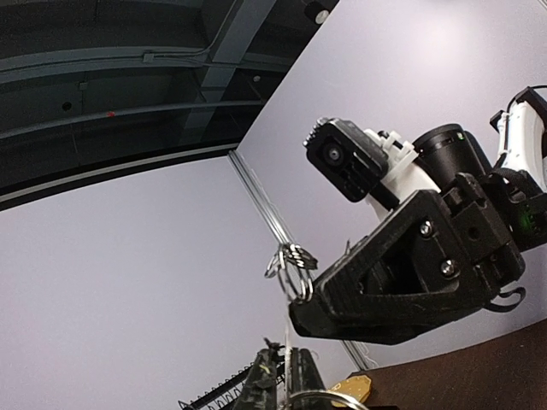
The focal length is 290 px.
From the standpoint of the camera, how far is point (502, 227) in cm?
11.5

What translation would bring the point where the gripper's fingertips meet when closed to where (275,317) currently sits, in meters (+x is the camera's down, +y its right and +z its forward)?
(0.274, -0.021, 0.768)

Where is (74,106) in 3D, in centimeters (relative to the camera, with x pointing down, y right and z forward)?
(-110.8, -214.9, 230.7)

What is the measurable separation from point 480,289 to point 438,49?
2.010 feet

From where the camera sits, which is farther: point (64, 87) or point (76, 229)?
point (64, 87)

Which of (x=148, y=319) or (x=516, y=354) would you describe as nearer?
(x=516, y=354)

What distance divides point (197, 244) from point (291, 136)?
446mm

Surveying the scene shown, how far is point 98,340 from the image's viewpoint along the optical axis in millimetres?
565

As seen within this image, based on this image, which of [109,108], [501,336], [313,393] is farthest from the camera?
[109,108]

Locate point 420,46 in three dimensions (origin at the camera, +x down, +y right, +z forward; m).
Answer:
(-0.379, 0.314, 0.528)

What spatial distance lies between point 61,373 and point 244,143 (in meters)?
0.949

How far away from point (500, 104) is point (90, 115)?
7.949 feet

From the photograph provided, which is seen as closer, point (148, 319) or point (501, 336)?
point (501, 336)

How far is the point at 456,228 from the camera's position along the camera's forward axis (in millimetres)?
125

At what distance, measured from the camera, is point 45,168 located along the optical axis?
2.233 m

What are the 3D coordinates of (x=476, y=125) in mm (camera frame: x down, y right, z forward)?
(-188, 414, 498)

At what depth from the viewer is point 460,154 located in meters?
0.194

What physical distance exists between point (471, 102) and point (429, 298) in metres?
0.583

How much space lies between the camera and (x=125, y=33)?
5.919 feet

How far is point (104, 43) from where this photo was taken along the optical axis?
1.642 metres

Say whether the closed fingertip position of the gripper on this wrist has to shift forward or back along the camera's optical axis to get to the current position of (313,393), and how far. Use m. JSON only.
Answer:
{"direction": "back", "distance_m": 0.030}

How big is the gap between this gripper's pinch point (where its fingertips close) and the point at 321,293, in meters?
0.028

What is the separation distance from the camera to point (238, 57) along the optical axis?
2.403 m

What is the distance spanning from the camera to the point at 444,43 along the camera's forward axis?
487 mm

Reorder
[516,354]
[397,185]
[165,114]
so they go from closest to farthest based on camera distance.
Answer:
[397,185]
[516,354]
[165,114]

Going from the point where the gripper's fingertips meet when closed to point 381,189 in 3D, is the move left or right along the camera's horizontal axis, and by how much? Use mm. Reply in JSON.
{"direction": "right", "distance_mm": 61}

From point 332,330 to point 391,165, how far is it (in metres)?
0.112
